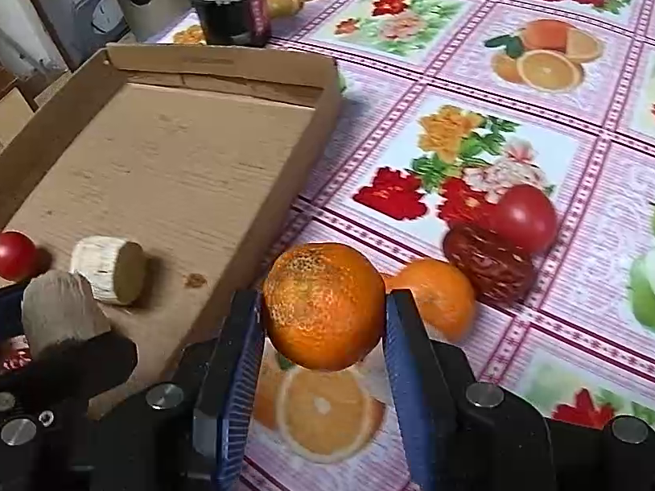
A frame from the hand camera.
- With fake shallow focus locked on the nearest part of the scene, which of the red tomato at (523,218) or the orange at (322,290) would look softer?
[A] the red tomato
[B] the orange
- A
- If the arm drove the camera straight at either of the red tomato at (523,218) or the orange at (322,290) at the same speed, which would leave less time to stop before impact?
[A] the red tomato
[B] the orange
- B
